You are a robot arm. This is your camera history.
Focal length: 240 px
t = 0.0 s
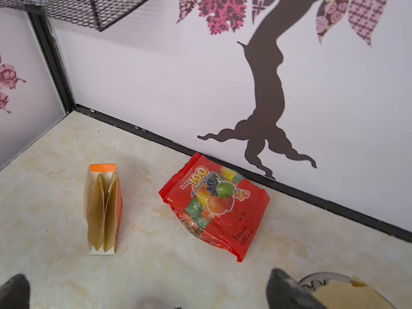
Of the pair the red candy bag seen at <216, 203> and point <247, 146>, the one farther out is point <247, 146>.
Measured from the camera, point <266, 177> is 24.0 in away.
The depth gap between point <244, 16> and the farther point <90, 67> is 7.3 in.
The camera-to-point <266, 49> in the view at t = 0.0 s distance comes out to 17.9 in.
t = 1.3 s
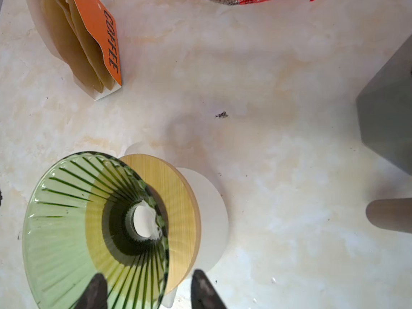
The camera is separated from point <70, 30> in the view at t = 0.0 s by 22.2 in.
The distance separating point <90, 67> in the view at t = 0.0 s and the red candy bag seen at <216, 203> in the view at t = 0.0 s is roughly 19.0 in.
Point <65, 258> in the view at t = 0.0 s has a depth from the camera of 16.4 in.
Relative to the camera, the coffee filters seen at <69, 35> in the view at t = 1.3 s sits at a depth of 10.0 in.
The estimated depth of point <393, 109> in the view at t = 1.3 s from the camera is 7.1 in.
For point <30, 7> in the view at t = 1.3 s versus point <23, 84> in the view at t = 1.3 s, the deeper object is point <23, 84> in the view at t = 1.3 s.
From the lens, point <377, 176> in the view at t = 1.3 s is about 9.2 in away.
